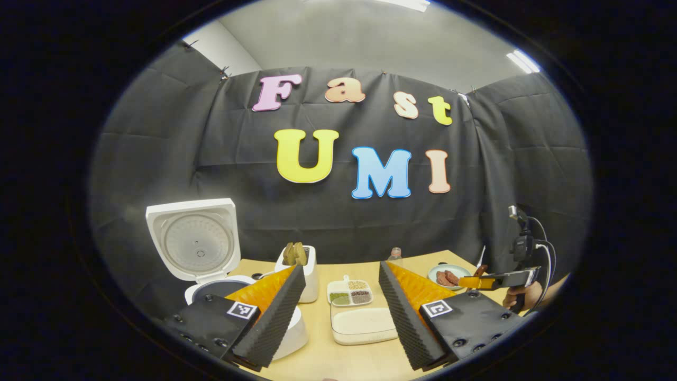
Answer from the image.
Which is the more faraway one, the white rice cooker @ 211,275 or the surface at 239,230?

surface at 239,230

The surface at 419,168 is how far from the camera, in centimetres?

99.1

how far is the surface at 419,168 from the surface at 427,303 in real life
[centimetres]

106.8

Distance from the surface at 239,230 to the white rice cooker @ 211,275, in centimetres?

56.5

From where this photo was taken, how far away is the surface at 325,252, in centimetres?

95.4

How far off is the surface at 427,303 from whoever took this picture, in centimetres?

7.0

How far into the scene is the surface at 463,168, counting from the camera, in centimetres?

99.4

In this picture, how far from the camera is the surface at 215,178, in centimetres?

79.5

